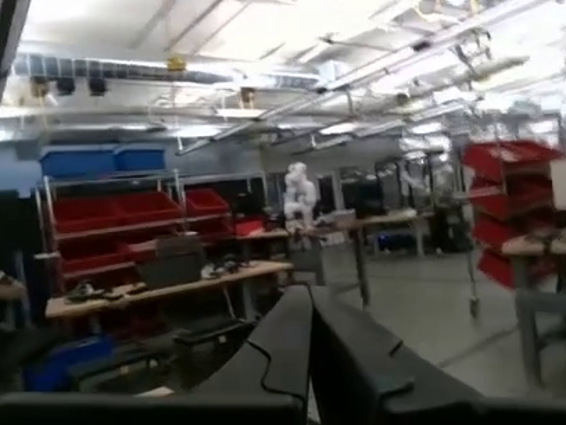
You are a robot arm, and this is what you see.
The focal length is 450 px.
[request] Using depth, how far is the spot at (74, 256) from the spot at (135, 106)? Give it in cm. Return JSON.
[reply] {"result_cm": 225.4}
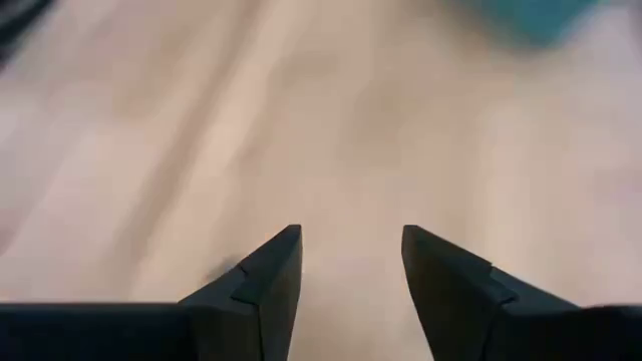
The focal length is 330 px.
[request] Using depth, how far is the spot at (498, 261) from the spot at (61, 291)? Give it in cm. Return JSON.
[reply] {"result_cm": 32.0}
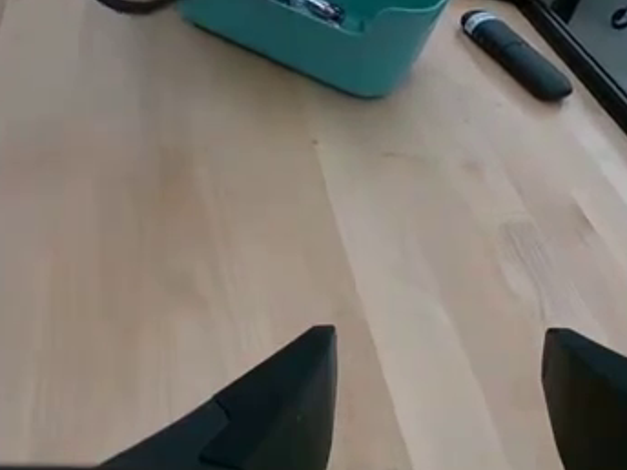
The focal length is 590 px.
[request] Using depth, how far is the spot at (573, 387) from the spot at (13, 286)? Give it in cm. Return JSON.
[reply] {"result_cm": 24.4}
